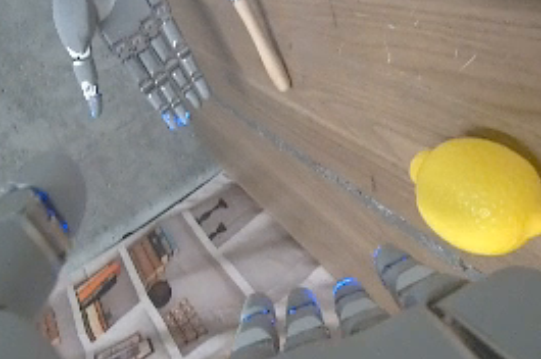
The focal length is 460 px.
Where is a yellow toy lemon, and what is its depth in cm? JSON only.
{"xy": [480, 190], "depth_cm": 24.5}
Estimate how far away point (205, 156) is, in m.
1.182
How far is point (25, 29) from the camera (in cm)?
89.8
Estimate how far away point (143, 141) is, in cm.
109.4
